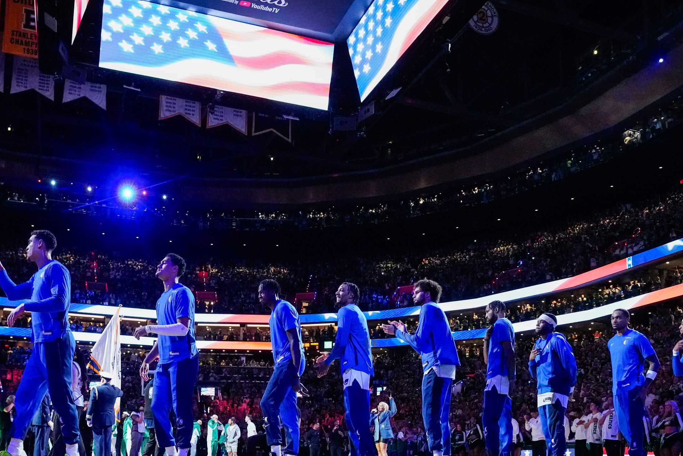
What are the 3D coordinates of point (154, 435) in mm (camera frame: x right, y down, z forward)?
(-2414, 2677, 8975)

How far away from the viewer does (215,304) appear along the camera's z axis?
3781 cm

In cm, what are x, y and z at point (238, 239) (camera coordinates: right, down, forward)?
(-566, 63, 3889)

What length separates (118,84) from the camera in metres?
9.92

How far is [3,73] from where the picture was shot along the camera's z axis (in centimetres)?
1782

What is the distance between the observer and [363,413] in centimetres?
682

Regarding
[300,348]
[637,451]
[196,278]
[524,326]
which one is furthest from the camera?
[196,278]

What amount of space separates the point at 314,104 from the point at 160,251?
105 feet

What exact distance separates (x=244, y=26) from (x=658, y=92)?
1893cm

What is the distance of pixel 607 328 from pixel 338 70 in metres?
24.8

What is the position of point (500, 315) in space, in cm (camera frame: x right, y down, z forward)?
(170, 94, 765)

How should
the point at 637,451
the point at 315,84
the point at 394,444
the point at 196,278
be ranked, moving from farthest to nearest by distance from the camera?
the point at 196,278
the point at 394,444
the point at 315,84
the point at 637,451

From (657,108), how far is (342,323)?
21221 millimetres

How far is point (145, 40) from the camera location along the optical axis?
30.9 ft

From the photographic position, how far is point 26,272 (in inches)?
1321

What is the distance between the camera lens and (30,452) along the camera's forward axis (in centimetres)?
1336

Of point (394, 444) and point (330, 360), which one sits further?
point (394, 444)

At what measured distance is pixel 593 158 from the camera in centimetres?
2709

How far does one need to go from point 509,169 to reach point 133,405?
708 inches

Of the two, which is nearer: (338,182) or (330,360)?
(330,360)

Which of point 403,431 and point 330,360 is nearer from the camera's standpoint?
point 330,360

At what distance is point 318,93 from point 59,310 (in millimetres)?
5679

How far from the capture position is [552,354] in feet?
25.9
